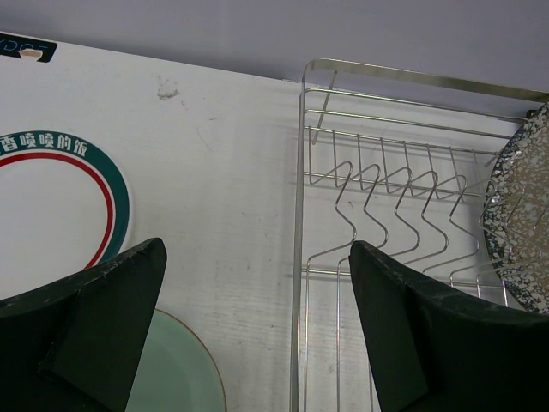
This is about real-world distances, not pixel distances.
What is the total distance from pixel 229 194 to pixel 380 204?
178 millimetres

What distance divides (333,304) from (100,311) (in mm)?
285

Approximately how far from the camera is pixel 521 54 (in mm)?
399

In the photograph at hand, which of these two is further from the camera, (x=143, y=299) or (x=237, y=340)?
(x=237, y=340)

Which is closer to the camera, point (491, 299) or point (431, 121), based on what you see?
point (491, 299)

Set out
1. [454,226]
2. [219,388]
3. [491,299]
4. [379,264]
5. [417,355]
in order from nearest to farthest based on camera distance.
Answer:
[417,355]
[379,264]
[219,388]
[491,299]
[454,226]

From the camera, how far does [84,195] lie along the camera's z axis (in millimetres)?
346

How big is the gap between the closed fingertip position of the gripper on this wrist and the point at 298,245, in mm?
182

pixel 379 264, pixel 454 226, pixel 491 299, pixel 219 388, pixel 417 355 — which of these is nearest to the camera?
pixel 417 355

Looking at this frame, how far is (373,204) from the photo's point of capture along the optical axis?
39.7 cm

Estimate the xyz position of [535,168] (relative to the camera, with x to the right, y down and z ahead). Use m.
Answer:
(0.282, -0.043, 0.350)

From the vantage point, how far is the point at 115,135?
1.286 ft

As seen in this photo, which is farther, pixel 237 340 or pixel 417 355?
pixel 237 340

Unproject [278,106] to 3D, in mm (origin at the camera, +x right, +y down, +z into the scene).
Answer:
(13, -134, 438)

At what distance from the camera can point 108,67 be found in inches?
16.89

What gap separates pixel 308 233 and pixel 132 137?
232 mm

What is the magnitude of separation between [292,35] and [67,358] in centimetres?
41.7

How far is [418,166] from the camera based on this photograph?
425mm

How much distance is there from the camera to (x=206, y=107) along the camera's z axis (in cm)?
42.3

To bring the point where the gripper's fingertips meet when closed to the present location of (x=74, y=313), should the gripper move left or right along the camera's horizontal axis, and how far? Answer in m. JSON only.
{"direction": "left", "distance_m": 0.042}

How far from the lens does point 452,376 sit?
66 mm

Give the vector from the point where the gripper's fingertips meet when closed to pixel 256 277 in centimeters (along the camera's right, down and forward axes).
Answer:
(-0.7, 5.4, 19.8)

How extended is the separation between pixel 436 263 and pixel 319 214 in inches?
5.60

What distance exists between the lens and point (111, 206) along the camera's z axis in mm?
341

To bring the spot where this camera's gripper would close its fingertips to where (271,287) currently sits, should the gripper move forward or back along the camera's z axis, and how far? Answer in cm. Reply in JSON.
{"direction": "forward", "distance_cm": 19.6}

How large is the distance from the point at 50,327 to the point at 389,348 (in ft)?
0.295

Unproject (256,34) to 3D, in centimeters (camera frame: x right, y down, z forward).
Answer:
(-1.5, -21.4, 41.1)
